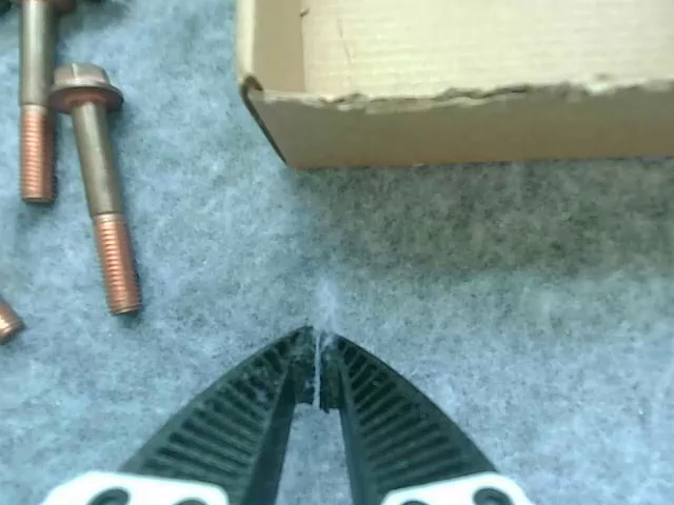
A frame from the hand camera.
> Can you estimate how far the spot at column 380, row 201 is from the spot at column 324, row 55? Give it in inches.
~2.0 in
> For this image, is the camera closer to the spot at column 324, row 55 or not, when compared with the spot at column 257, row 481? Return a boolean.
False
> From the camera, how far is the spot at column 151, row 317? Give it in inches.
~5.6 in
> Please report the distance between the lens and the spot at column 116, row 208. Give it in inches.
~5.5 in
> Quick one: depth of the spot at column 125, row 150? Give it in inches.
~5.8 in
